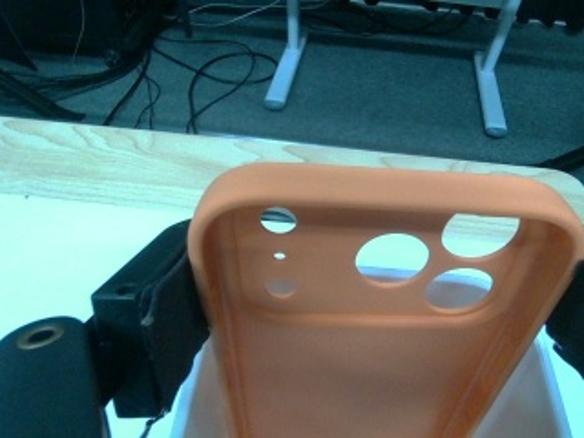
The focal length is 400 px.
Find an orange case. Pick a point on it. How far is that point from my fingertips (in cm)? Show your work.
Where the fingertips would meet: pixel (364, 241), depth ≈ 11.2 cm
Orange case: pixel (351, 362), depth ≈ 9.9 cm
Ahead = object depth - fingertip depth = 9.9 - 11.2 = -1.3 cm
Right of the fingertips ≈ -0.4 cm
Down from the fingertips ≈ 3.0 cm
Total distance = √(ahead² + right² + down²) = √((-1.3)² + (-0.4)² + 3.0²) = 3.3 cm
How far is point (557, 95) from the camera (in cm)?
152.7
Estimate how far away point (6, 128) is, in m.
0.323
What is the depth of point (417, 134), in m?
1.334
